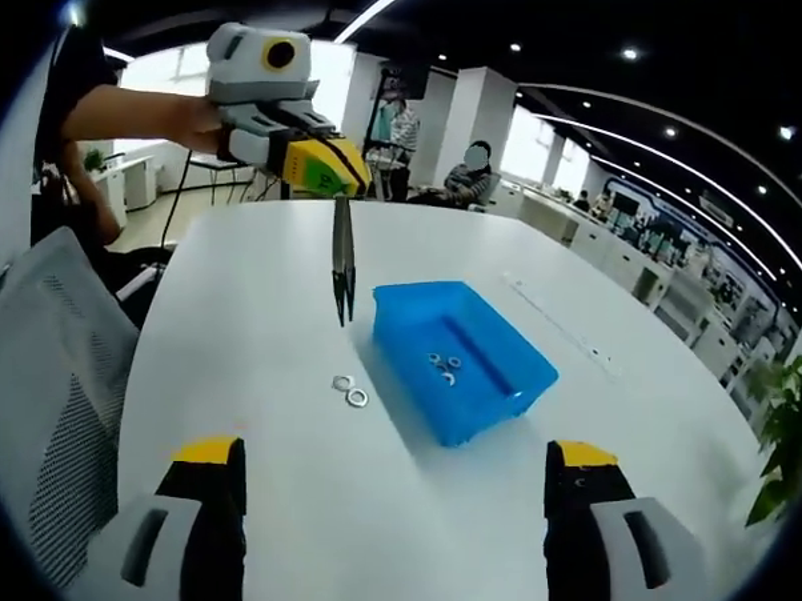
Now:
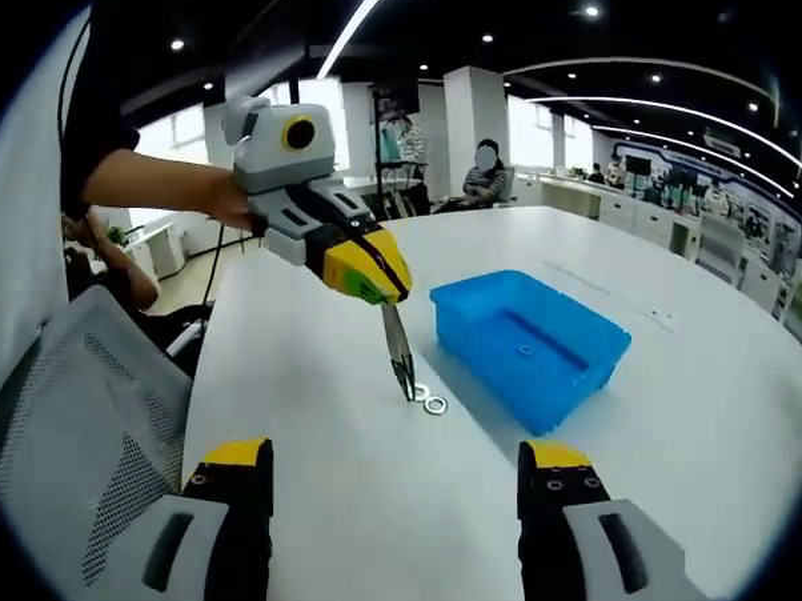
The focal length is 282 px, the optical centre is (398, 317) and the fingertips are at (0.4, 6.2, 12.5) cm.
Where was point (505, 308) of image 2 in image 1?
[447, 317]
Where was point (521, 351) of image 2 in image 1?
[450, 362]
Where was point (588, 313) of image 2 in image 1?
[522, 342]
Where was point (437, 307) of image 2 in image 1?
[378, 305]
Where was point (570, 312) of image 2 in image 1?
[506, 336]
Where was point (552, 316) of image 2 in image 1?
[488, 336]
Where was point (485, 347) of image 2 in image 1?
[417, 352]
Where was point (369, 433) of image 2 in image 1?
[293, 413]
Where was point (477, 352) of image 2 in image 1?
[408, 355]
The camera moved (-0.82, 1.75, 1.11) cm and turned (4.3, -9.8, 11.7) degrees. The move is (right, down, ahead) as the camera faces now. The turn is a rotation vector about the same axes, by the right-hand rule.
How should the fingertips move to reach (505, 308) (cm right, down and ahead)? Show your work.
Same point in image 1: (447, 317)
Lens distortion: small
Without the rotation = (447, 317) rotated by (-4.3, 9.8, -11.7) degrees = (500, 323)
Disparity in y = 323 − 308 = 15 px
Pixels from centre = 323 − 317 = 6 px
Depth = (focal length × move down − pixels from centre × move ahead) ÷ disparity = (282 × 1.75 − 6 × 1.11) ÷ 15 = (493.5 − 6.66) ÷ 15 = 486.84 ÷ 15 = 32.5 cm
Right of the camera ≈ 13.0 cm
Down from the camera ≈ -1.1 cm
From the fingertips = (right, down, depth) − fingertips = (13.0, -1.1, 32.5) − (0.4, 6.2, 12.5) = (12.6, -7.3, 20.0) cm
Is that point where the fingertips would close? no
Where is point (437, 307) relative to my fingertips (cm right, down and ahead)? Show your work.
Same point in image 1: (378, 305)
Lens distortion: small
Without the rotation = (378, 305) rotated by (-4.3, 9.8, -11.7) degrees = (426, 325)
Disparity in y = 325 − 307 = 18 px
Pixels from centre = 325 − 317 = 8 px
Depth = (focal length × move down − pixels from centre × move ahead) ÷ disparity = (282 × 1.75 − 8 × 1.11) ÷ 18 = (493.5 − 8.88) ÷ 18 = 484.62 ÷ 18 = 26.9 cm
Right of the camera = (x − centre x) × depth ÷ focal length = (437 − 398) × 26.9 ÷ 282 = 3.7 cm
Down from the camera = (y − centre y) × depth ÷ focal length = (307 − 317) × 26.9 ÷ 282 = -1.0 cm
From the fingertips = (right, down, depth) − fingertips = (3.7, -1.0, 26.9) − (0.4, 6.2, 12.5) = (3.3, -7.2, 14.4) cm
Is that point where the fingertips would close? no
